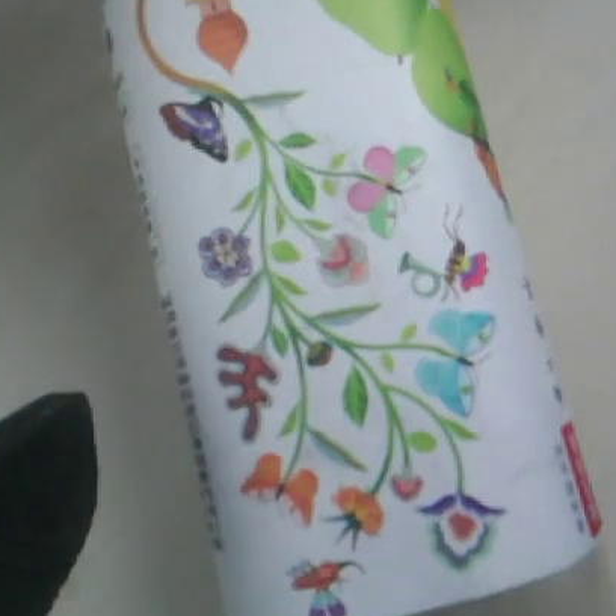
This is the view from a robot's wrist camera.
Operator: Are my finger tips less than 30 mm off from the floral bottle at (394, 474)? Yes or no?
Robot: Yes
